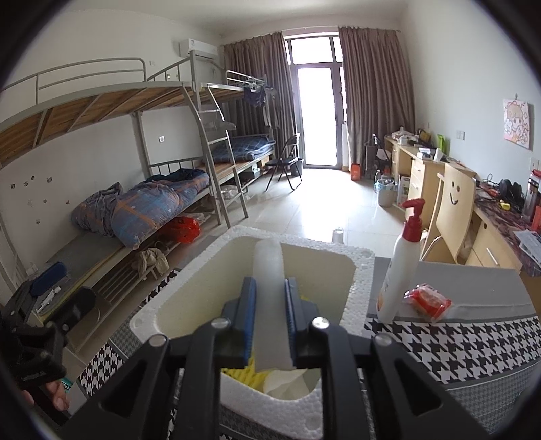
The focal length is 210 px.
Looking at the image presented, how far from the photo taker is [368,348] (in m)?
0.06

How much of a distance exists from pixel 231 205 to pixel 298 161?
134.5 centimetres

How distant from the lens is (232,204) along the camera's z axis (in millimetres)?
2556

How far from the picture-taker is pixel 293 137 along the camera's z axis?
2.57 m

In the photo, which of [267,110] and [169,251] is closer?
[169,251]

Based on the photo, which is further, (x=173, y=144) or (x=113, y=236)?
(x=173, y=144)

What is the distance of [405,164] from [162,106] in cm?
304.9

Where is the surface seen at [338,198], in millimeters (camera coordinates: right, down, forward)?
(850, -403, 2500)

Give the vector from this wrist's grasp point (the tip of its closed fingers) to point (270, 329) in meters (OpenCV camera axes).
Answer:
(-0.001, 0.016, -0.027)

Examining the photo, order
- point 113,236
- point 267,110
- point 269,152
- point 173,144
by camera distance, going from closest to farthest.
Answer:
point 113,236
point 173,144
point 267,110
point 269,152

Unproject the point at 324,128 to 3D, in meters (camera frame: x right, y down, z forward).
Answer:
(0.945, -1.804, 3.283)

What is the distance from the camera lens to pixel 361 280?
0.16 metres

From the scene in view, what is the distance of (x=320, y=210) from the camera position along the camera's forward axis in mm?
2261

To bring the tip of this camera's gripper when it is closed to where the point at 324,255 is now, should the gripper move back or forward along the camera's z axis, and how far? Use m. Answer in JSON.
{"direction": "forward", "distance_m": 0.072}

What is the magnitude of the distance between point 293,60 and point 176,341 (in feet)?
13.46

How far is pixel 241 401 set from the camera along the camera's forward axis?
87mm

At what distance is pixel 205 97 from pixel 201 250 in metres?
2.29

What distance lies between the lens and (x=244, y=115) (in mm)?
3458

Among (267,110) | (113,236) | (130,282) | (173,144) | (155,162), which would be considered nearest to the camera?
(113,236)

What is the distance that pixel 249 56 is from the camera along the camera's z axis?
9.084 feet

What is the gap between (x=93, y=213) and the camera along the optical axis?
1281mm

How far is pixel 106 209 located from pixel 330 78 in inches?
146.12

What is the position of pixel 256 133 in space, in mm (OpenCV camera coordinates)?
(-274, -1801, 3570)

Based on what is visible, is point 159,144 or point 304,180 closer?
point 159,144

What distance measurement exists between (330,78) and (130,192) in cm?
345.7

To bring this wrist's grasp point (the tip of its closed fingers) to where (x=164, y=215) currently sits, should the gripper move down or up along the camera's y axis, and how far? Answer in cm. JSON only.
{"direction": "up", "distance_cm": 13.3}

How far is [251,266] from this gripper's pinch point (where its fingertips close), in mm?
121
